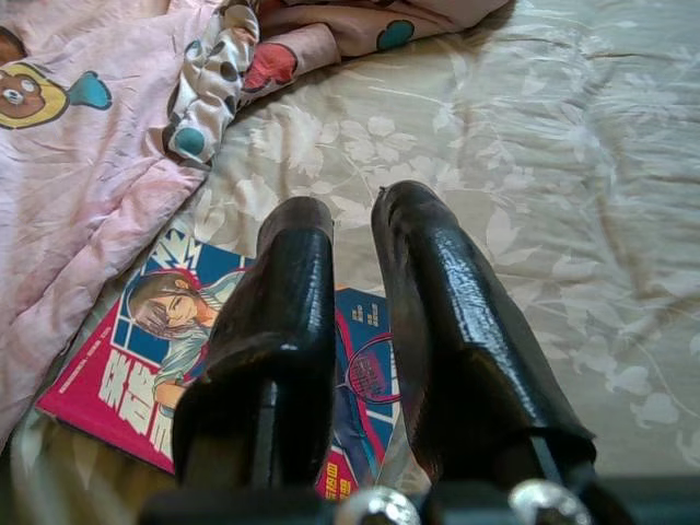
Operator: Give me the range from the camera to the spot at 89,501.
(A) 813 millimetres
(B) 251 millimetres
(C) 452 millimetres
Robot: B
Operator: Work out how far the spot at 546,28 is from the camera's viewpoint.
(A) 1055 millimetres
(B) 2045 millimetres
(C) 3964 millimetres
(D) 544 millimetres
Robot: D
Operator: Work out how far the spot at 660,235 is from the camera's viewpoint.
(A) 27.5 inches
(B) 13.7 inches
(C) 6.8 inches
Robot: B
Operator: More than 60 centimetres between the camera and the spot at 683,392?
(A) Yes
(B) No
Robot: B
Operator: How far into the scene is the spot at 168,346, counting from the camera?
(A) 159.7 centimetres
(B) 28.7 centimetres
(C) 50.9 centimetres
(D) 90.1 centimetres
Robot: B
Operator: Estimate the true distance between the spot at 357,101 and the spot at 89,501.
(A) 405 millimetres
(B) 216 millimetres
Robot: A
